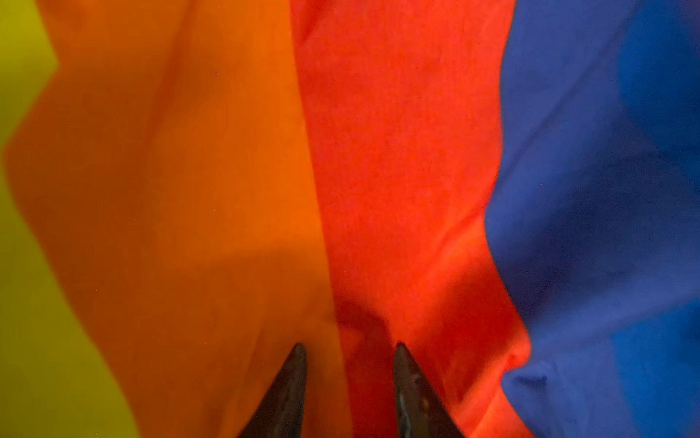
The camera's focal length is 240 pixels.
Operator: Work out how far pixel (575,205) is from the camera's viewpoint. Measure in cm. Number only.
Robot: 9.5
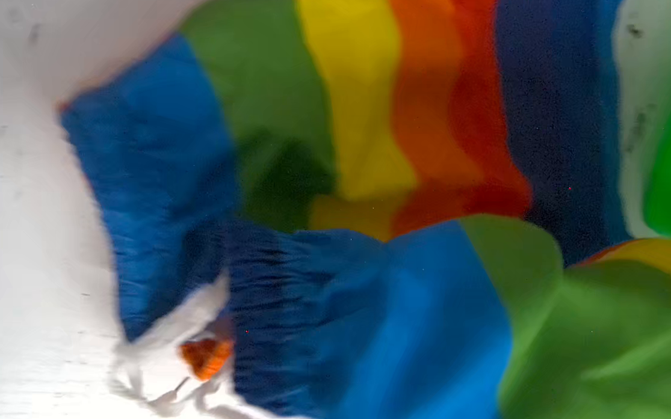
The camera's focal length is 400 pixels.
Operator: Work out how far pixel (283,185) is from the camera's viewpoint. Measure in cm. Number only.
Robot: 23.6
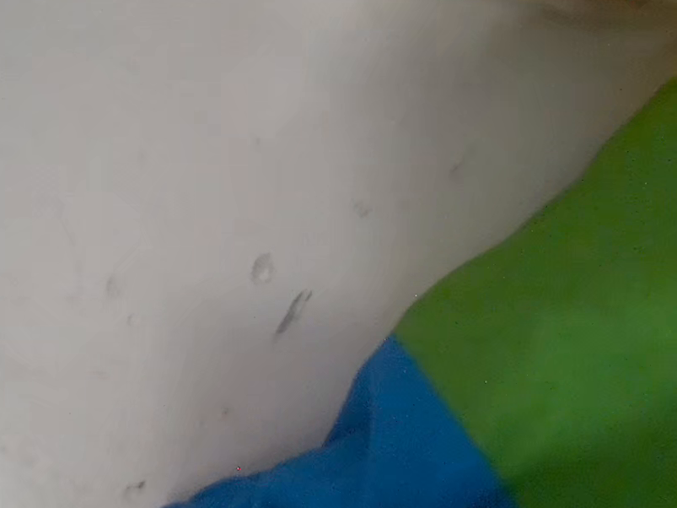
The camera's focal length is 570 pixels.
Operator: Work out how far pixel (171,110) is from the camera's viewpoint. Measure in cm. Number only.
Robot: 10.7
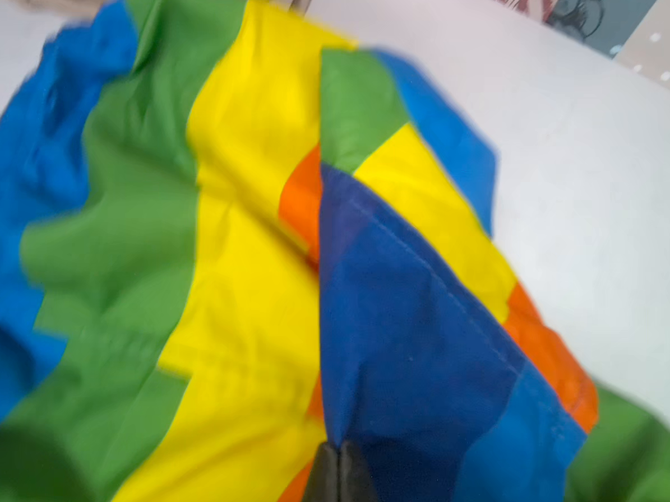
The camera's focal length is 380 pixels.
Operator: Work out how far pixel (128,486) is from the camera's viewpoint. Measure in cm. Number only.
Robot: 15.0
